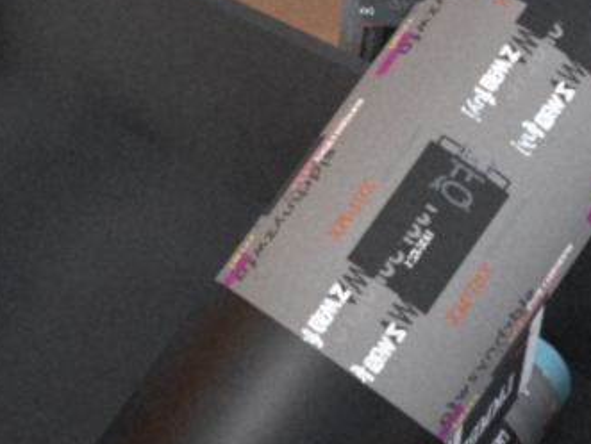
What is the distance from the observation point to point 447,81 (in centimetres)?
30.8

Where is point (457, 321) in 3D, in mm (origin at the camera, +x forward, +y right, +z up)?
(300, 45, -28)

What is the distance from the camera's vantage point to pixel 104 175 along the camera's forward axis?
0.64 metres

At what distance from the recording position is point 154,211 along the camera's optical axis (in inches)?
24.56

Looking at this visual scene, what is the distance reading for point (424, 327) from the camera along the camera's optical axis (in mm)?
297

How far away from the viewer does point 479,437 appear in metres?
0.45

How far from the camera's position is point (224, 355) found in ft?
0.99

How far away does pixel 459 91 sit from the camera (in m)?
0.31

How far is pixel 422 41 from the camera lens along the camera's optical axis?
32.1 centimetres

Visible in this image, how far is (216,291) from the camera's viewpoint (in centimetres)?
32.1
